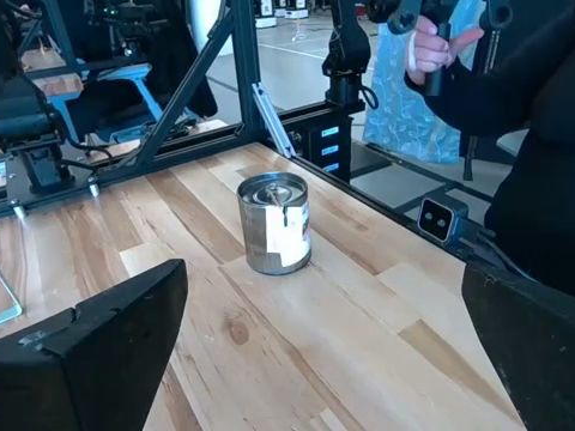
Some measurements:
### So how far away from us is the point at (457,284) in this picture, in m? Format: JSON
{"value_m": 0.407}

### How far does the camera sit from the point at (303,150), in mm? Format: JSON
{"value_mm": 851}

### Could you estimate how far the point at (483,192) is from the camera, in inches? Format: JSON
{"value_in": 93.3}

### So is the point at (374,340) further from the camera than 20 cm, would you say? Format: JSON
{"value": true}

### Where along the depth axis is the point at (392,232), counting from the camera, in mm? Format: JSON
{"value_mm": 494}

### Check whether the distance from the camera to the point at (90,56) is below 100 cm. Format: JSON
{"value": false}

